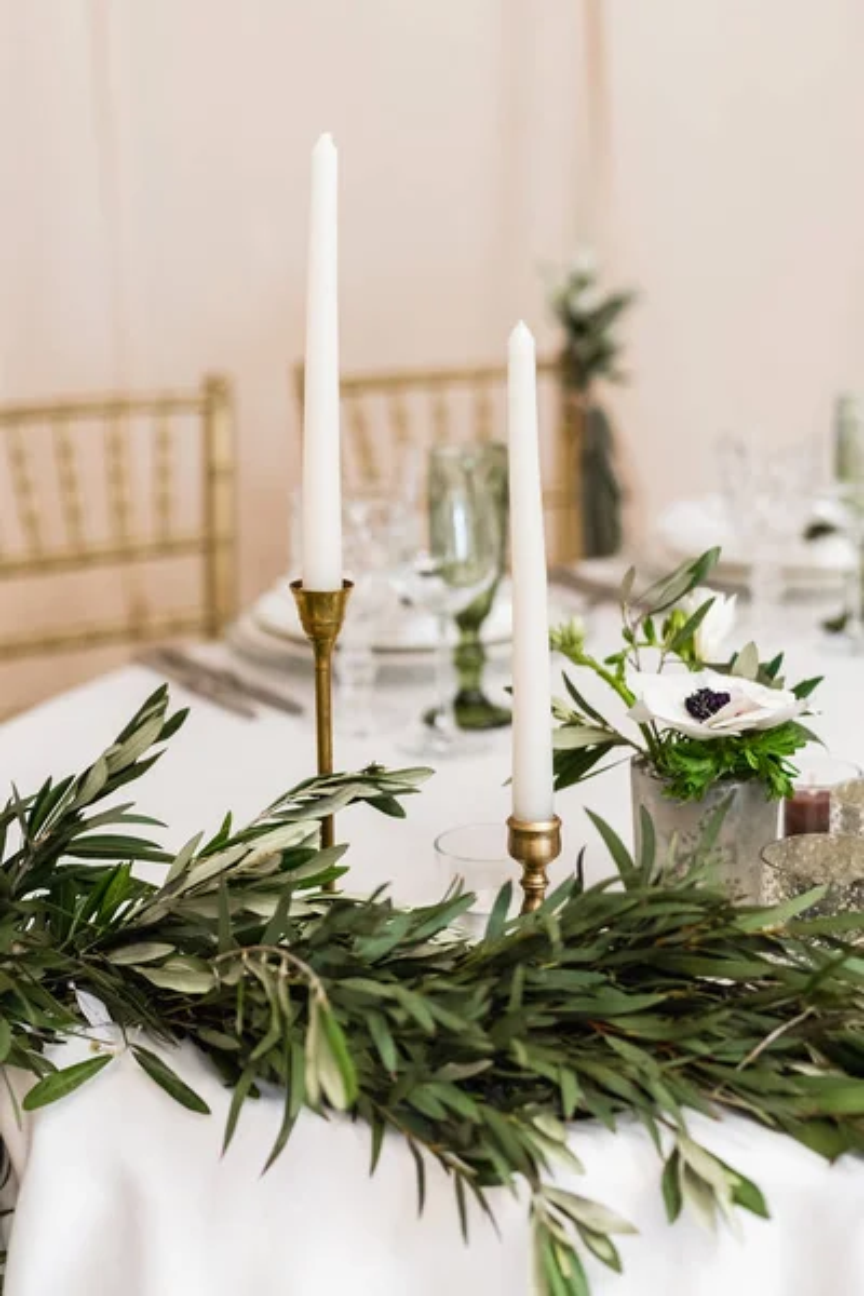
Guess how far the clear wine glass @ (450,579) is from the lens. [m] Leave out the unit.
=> 1.90
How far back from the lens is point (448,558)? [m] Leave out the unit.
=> 1.90
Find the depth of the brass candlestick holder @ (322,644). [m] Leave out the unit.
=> 1.41
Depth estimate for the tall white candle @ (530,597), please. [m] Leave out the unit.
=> 1.31
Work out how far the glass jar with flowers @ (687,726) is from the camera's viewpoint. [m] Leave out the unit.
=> 1.42
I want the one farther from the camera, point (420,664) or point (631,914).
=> point (420,664)
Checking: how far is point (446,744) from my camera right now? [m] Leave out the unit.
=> 1.90
